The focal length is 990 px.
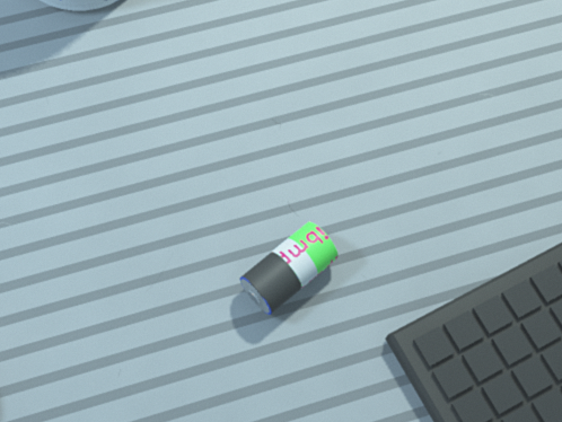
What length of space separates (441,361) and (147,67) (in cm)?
24.6

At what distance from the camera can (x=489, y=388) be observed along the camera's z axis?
0.525 meters

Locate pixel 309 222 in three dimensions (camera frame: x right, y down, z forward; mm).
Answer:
(16, 7, 547)

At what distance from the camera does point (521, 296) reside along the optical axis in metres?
0.545

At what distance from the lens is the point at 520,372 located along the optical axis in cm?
53.0

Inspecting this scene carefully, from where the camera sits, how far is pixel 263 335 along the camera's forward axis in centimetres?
54.4

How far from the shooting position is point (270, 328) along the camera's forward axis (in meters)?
0.545

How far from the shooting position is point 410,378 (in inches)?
21.09

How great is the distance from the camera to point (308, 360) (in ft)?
1.774

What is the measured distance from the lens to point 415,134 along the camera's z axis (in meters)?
0.594

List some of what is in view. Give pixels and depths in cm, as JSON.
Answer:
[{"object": "battery", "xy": [289, 267], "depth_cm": 53.2}]

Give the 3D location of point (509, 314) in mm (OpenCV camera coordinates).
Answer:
(123, 56, 541)
